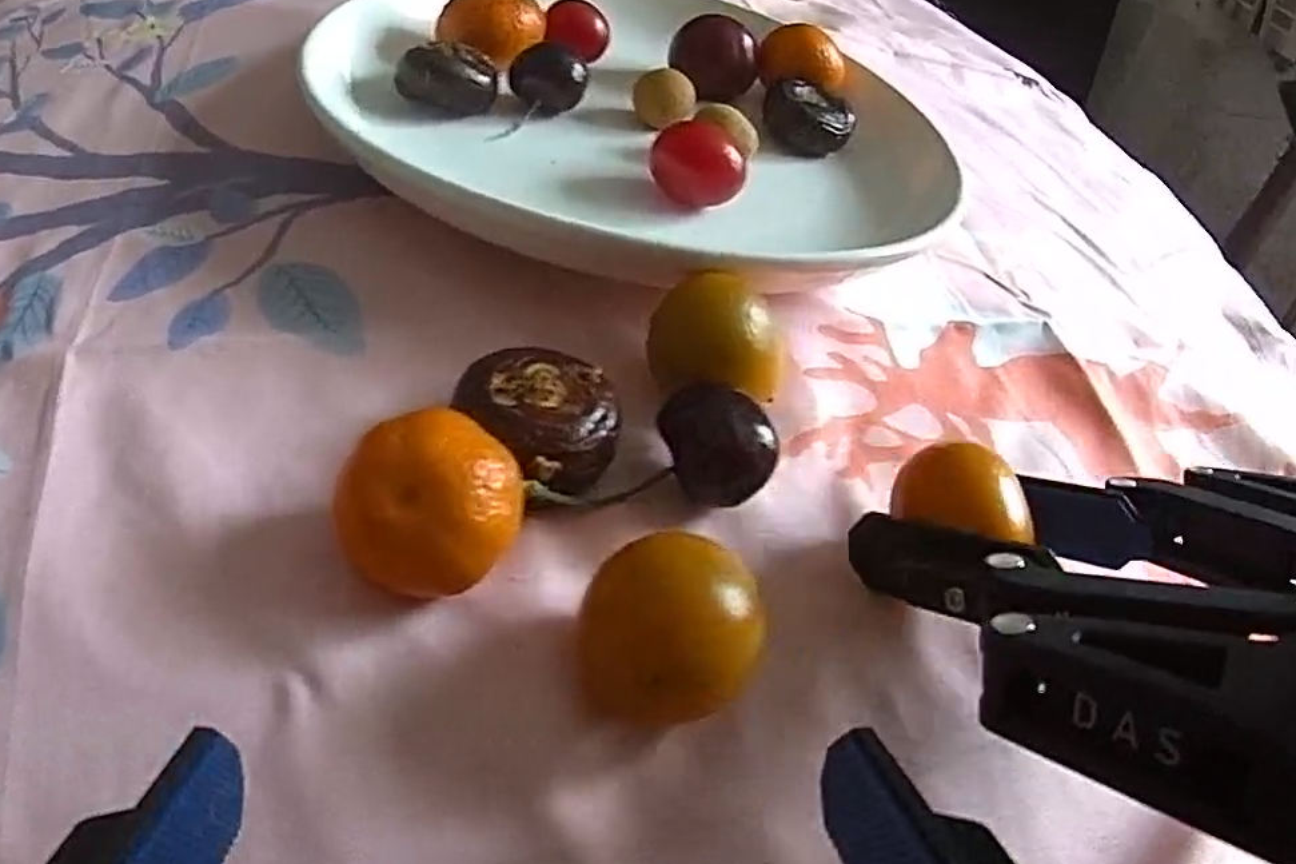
Going by the picture, should the round orange fruit near (429,498) be shifted left or right to make it more off-centre?
[a] left [b] right
Answer:
a
Which vertical edge of the frame is the closest one to the round orange fruit near (429,498), left or right?
[a] left [b] right
Answer:
a
